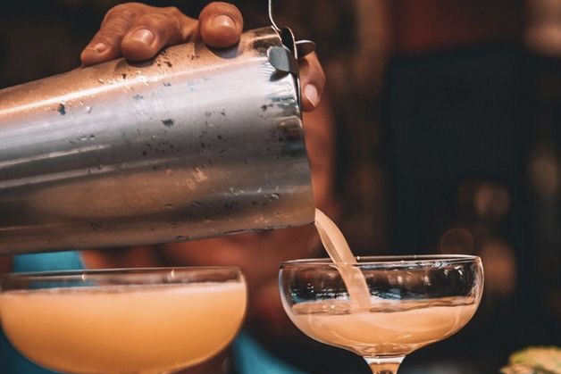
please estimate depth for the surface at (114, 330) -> about 0.699 metres
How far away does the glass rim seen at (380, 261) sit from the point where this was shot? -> about 0.791 metres
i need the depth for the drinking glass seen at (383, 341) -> about 0.776 metres
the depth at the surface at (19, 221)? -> about 0.744 metres
